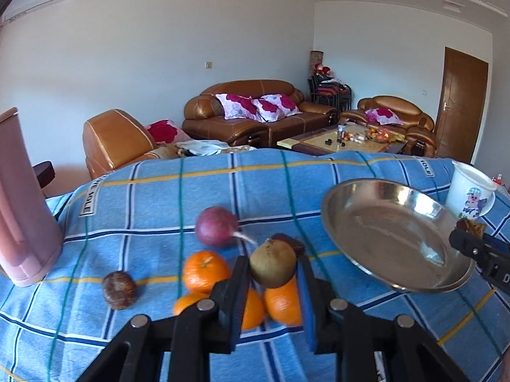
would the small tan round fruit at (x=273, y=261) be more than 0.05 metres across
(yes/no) No.
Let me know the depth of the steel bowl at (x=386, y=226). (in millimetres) Approximately 300 millimetres.
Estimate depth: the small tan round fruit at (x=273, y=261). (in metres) Roughly 0.109 metres from the viewpoint.
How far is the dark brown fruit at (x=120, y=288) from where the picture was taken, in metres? 0.171 metres or so.
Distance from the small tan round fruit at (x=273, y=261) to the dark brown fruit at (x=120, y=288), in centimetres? It comes to 17.2 centimetres.
